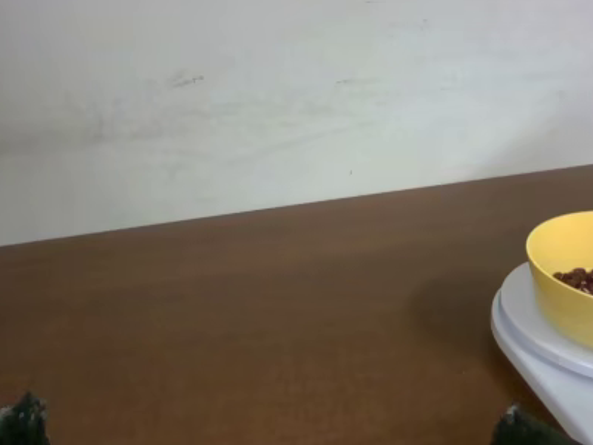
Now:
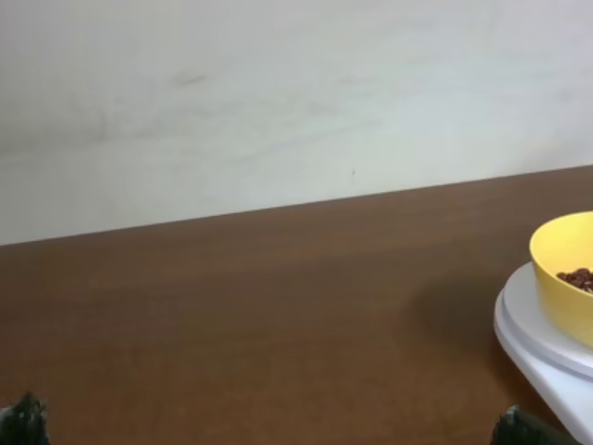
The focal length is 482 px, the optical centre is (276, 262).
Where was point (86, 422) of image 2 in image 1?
[84, 423]
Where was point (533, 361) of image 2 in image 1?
[529, 361]
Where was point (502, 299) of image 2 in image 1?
[498, 299]
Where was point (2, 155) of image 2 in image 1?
[0, 157]
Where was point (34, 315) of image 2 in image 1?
[32, 316]
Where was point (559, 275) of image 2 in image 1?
[556, 275]
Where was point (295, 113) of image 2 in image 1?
[292, 113]
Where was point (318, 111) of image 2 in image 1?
[316, 112]
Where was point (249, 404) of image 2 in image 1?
[246, 404]
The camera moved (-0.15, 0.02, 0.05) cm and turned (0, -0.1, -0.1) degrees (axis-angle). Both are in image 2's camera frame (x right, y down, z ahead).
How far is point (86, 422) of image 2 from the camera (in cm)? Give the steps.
Match in image 1: (84, 423)
Lens distortion: small
With the camera's turn undone = (84, 423) rotated by (0, 0.1, 0.1) degrees = (85, 423)
Shift in x = 85 − 86 = -1 px, too small to triangulate
Depth by eye ≈ 33.6 cm
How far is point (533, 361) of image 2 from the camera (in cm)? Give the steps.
Match in image 1: (529, 361)
Lens distortion: small
With the camera's turn undone = (529, 361) rotated by (0, 0.1, 0.1) degrees = (530, 362)
Shift in x = 530 − 533 = -3 px, too small to triangulate
Depth by eye ≈ 30.8 cm
